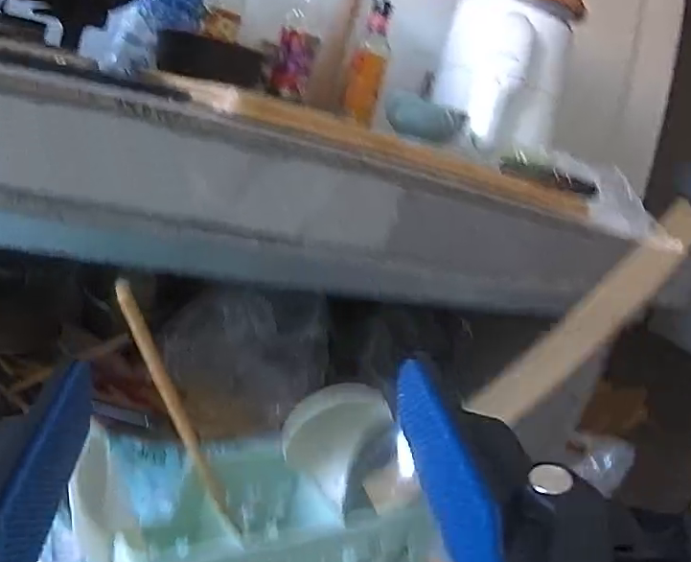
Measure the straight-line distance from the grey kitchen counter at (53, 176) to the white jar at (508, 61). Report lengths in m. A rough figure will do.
0.74 m
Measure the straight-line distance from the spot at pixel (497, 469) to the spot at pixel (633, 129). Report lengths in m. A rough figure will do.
1.71 m
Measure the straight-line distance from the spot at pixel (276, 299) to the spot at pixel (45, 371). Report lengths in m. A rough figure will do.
0.28 m
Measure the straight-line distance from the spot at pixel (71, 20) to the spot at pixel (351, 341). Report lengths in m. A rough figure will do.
0.57 m
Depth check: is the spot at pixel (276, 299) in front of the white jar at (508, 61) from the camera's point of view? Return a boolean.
true
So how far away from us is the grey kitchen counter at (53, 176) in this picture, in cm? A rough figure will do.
30 cm
